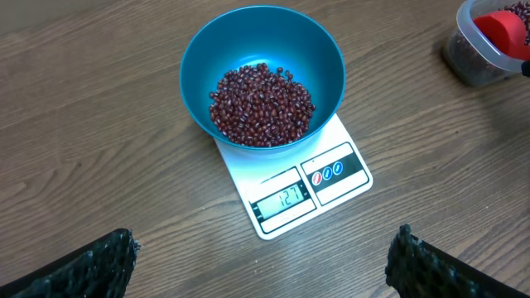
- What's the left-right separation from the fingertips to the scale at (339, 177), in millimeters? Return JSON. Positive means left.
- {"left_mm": -89}
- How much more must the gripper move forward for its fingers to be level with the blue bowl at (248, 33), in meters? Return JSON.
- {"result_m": 0.278}
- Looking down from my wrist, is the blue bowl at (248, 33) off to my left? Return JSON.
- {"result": true}
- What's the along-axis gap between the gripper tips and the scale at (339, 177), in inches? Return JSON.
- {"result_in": 8.0}
